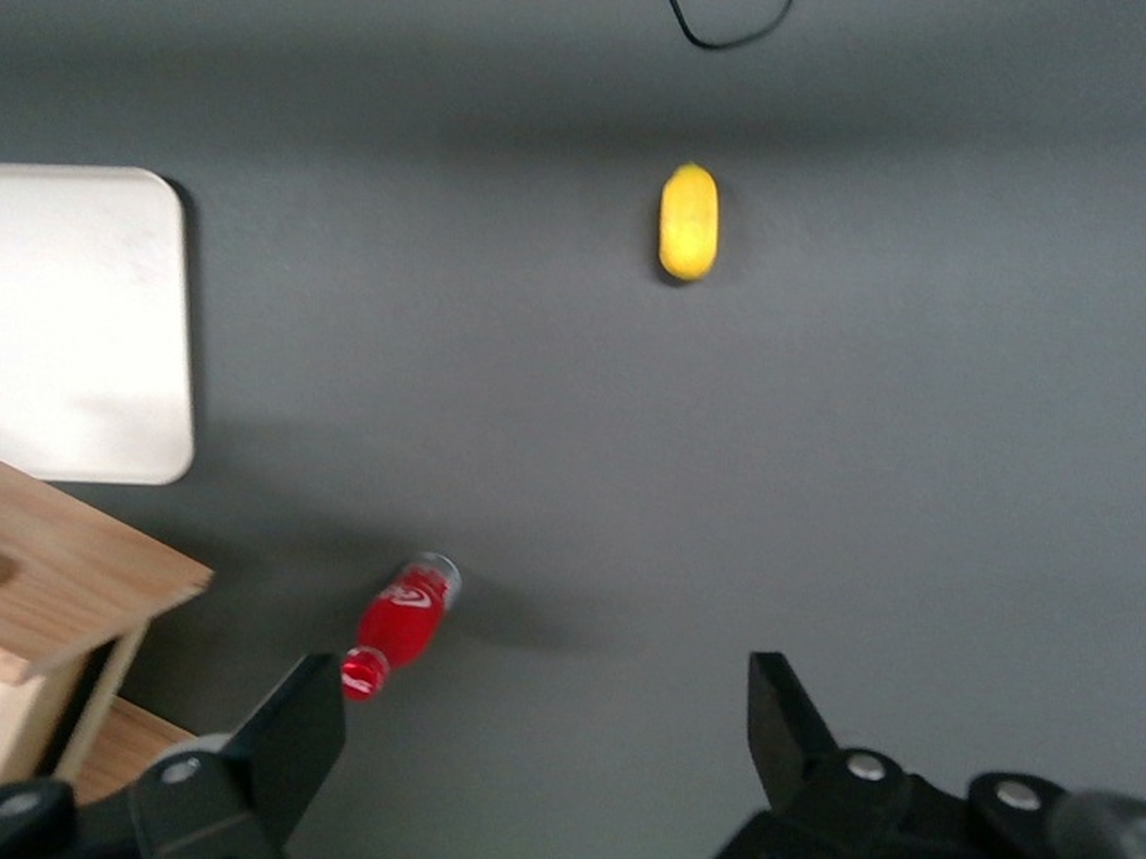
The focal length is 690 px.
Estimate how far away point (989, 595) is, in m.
0.617
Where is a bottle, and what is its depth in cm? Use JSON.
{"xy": [403, 616], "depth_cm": 50.1}
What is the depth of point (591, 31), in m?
0.560
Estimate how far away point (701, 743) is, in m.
0.640
